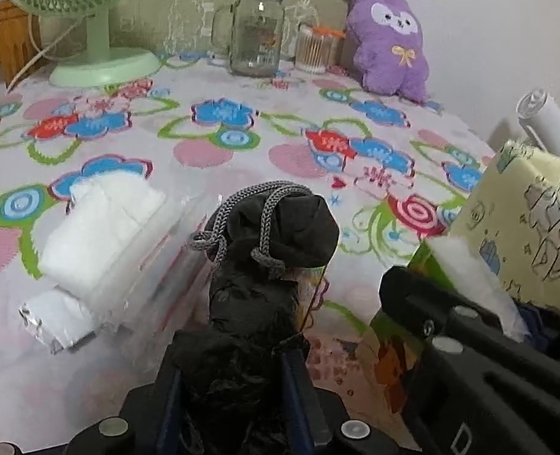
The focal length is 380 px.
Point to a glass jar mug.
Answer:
(258,34)

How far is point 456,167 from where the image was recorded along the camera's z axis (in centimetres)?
40.8

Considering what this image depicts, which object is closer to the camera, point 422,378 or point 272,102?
point 422,378

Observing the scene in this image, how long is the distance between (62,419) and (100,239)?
0.090 meters

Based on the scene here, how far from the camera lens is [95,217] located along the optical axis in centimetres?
18.0

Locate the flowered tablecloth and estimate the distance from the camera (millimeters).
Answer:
(226, 149), 343 millimeters

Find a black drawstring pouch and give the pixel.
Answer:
(258,315)

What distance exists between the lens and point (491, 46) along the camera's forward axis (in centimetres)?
68.9

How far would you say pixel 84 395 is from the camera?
0.478 feet

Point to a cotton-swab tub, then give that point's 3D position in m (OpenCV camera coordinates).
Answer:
(315, 47), at (0.066, -0.301, 0.580)

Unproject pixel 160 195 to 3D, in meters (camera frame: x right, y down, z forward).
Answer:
(-0.073, -0.021, 0.223)

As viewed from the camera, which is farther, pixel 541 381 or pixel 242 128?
pixel 242 128

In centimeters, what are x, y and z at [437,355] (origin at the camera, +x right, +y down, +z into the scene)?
(3.2, 2.5, 6.8)

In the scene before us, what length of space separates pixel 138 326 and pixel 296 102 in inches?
15.47

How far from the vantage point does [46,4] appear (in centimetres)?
34.1

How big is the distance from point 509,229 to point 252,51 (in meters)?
0.437

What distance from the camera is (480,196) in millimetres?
233

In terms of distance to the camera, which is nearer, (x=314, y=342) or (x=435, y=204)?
(x=314, y=342)

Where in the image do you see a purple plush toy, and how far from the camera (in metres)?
(392, 47), 0.548 metres

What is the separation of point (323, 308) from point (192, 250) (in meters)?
0.086

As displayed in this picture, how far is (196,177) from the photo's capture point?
0.979ft

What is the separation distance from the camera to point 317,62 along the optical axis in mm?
604
